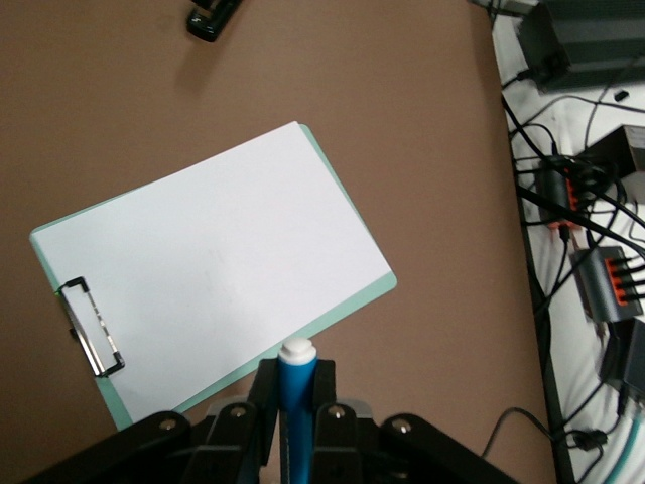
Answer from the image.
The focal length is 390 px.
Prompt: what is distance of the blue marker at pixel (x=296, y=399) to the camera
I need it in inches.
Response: 6.0 in

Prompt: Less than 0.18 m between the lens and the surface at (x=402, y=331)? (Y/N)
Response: N

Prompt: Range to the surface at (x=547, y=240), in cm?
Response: 51.0 cm

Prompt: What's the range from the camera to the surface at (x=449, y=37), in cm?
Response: 55.7 cm

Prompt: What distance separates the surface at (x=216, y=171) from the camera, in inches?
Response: 16.9 in

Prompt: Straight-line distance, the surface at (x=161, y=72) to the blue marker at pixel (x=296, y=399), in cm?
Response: 43.1 cm

